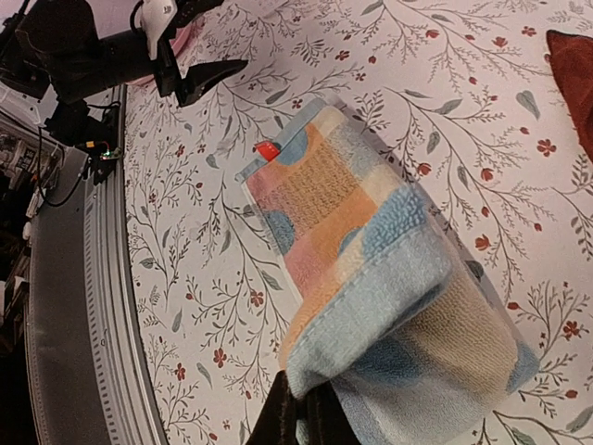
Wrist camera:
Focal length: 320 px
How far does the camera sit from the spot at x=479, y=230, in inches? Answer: 8.3 in
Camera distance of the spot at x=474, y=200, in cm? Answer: 21.8 cm
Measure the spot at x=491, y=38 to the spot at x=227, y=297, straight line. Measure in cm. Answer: 37.7 cm
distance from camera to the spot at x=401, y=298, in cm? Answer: 8.1 cm
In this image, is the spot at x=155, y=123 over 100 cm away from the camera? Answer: no
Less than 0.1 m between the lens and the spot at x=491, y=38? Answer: no
